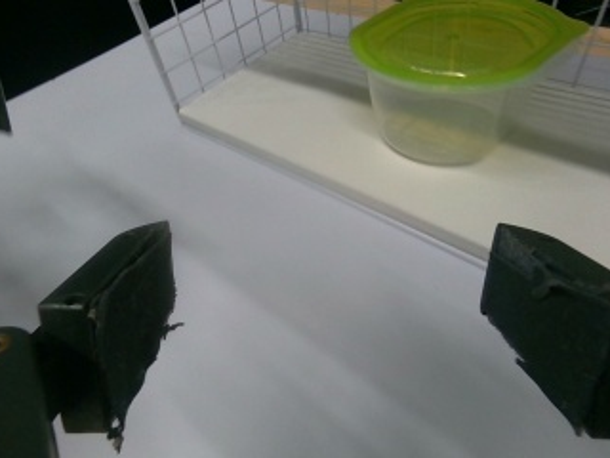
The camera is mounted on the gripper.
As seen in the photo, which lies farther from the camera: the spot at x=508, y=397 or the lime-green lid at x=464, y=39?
the lime-green lid at x=464, y=39
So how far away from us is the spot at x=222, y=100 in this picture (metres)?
0.327 m
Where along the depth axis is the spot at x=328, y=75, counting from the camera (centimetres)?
33.0 cm
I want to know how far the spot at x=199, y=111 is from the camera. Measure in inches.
12.6 in
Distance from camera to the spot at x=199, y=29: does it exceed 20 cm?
yes
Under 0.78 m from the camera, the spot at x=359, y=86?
yes
